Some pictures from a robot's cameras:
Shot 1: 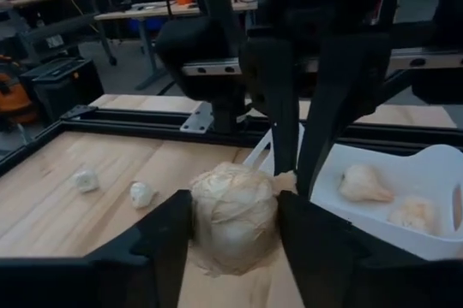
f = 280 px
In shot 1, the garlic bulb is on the right.
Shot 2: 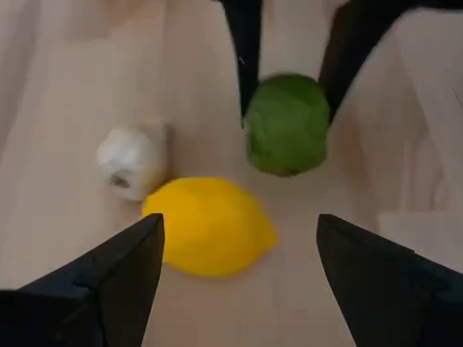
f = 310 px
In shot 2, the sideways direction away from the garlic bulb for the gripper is right.
